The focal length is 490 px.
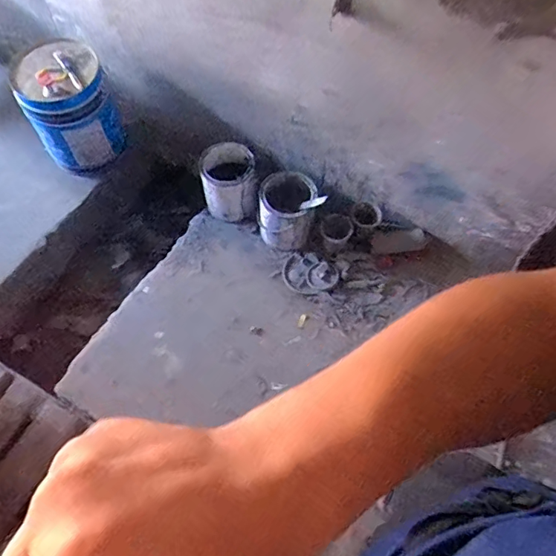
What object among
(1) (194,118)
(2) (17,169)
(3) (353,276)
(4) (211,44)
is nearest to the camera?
(4) (211,44)

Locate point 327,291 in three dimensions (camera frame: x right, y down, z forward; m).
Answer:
(0.161, 0.045, 1.603)

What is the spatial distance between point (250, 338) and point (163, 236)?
0.678m

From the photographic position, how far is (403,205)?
1583 mm

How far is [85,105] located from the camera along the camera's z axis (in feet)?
5.156

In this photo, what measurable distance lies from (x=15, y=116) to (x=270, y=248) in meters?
1.358

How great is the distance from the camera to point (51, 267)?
177.5cm

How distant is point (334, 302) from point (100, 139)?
3.222 feet

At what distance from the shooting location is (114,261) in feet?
6.303

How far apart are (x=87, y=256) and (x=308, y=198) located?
0.900 metres

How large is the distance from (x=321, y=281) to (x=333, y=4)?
82.4 centimetres

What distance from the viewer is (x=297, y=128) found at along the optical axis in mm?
1592

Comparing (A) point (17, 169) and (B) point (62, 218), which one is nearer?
(B) point (62, 218)

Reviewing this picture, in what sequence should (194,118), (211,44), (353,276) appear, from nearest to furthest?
(211,44)
(353,276)
(194,118)

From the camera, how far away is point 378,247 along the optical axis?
167.7 cm

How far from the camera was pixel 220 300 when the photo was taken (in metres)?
1.566

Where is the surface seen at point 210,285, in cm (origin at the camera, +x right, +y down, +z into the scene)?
(-21.7, 2.5, 158.2)

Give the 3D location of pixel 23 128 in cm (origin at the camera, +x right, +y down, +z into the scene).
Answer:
(-111.8, -65.4, 215.7)

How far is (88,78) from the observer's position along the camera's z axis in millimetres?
1497

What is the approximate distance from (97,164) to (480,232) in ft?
4.343

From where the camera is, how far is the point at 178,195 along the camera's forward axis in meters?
1.965

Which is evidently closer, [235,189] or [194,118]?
[235,189]

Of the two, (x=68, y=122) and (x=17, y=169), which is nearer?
(x=68, y=122)
